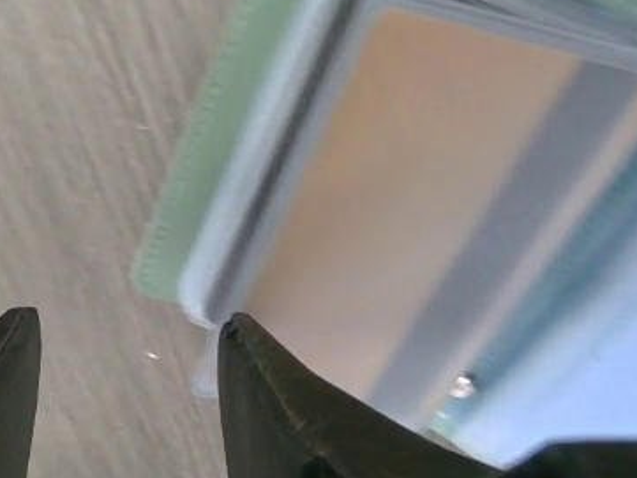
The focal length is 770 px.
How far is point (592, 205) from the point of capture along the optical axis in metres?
0.157

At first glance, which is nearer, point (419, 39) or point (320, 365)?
point (419, 39)

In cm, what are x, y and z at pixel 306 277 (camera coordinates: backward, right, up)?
(-16.2, -0.3, -0.8)

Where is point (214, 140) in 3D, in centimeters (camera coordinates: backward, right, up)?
(-17.4, -2.4, 2.3)

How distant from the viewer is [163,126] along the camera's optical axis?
17.5 centimetres

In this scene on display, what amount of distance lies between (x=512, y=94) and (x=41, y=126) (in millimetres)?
108

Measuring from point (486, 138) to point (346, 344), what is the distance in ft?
0.168

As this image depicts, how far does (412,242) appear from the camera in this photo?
0.509 ft

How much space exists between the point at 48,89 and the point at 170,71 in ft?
0.109

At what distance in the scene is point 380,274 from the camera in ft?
0.522

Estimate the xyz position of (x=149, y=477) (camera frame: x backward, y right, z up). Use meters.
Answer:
(-0.231, -0.052, -0.074)

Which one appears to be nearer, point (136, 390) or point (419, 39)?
point (419, 39)

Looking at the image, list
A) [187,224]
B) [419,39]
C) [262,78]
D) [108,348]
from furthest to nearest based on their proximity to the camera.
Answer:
[108,348], [187,224], [262,78], [419,39]

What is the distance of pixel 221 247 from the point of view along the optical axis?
165 mm

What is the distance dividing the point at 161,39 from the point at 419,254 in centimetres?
7.1

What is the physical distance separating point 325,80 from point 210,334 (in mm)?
81

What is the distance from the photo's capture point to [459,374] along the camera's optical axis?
0.173m

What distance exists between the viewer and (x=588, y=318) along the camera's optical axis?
0.167 metres

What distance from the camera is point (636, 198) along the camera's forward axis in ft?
0.514

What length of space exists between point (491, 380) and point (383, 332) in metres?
0.028

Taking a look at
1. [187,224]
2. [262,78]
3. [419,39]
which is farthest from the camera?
[187,224]

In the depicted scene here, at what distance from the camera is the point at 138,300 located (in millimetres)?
200

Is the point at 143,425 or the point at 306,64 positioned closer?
the point at 306,64
